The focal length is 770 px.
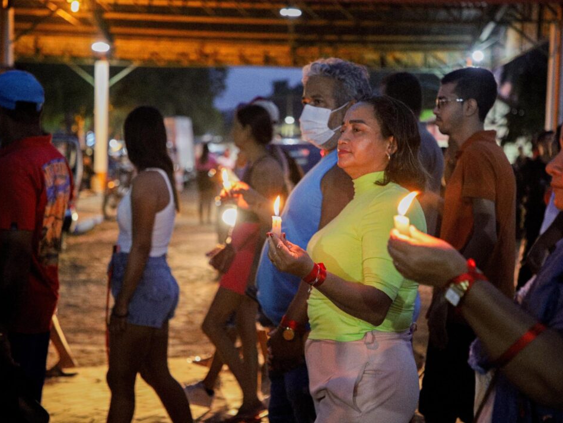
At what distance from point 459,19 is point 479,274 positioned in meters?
22.9

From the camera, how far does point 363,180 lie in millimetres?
2942

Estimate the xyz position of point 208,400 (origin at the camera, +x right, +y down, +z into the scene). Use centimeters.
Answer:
(-59, 152, 616)

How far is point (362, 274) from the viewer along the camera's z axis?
8.97 ft

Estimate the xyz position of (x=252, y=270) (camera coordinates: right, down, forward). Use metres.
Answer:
(-0.21, 0.43, 5.64)

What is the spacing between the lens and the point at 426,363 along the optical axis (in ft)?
13.5

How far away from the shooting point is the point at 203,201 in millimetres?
21308

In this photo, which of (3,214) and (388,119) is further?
(3,214)

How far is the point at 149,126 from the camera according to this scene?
459cm

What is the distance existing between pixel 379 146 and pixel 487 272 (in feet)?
4.50

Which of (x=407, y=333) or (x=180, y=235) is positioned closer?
(x=407, y=333)

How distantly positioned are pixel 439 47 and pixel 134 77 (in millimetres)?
33871

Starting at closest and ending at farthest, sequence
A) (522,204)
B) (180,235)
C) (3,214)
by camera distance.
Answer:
(3,214) → (522,204) → (180,235)

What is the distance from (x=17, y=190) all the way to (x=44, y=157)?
25 centimetres

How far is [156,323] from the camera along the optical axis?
4398 millimetres

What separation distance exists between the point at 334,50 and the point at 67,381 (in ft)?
75.0

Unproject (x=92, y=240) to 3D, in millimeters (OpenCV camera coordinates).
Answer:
(-4361, 679, 17710)

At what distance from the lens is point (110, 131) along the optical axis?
57409 millimetres

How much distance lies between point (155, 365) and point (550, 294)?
10.1ft

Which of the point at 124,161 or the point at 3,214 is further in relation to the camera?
the point at 124,161

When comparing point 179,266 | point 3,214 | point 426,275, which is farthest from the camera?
point 179,266

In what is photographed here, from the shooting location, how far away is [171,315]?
4582 millimetres

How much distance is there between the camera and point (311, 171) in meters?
3.68
